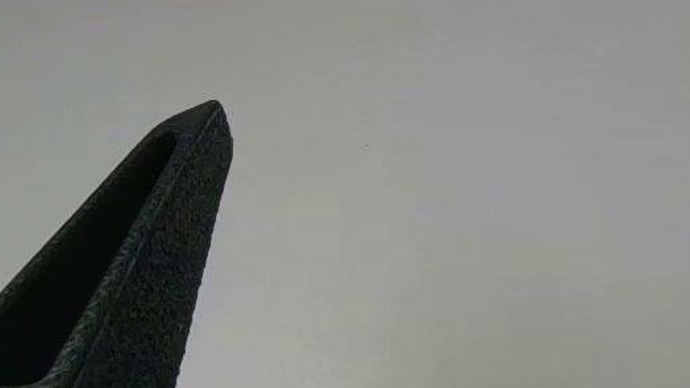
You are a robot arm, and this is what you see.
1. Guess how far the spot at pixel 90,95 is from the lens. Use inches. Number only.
14.6
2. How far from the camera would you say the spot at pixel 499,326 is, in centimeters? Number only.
25.5
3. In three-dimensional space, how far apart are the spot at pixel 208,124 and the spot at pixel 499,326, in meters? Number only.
0.158
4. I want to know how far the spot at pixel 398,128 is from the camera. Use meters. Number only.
0.330
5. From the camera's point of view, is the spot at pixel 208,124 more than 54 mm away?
yes
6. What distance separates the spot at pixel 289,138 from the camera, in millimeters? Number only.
334
